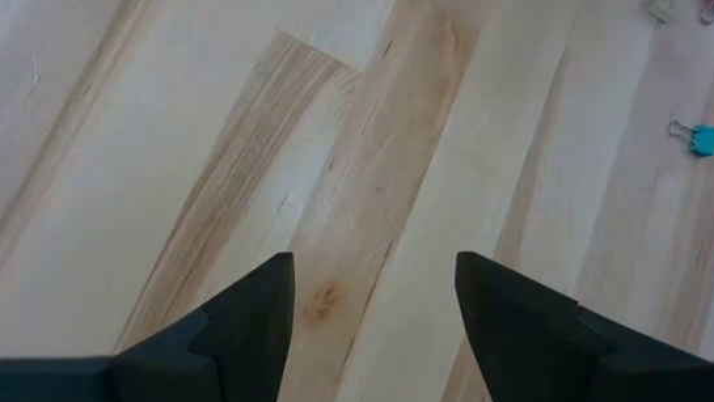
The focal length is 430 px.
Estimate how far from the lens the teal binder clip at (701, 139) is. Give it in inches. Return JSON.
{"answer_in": 9}
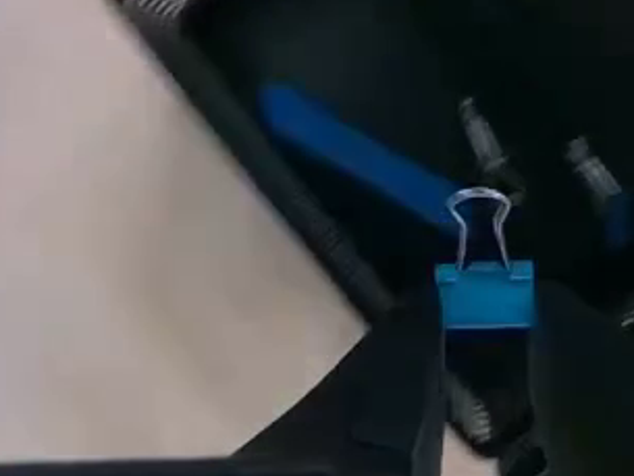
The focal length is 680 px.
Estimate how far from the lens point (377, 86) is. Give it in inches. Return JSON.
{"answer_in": 6}
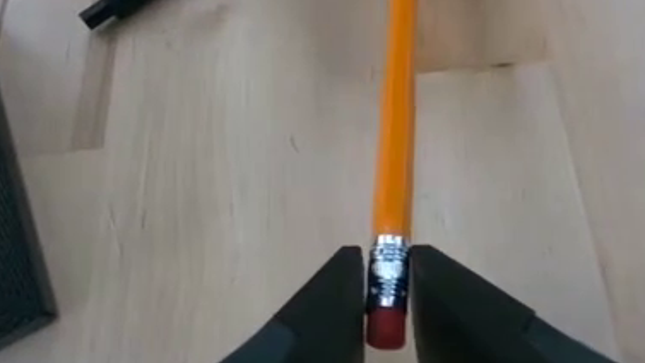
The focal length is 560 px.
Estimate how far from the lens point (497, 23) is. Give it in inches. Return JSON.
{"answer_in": 6}
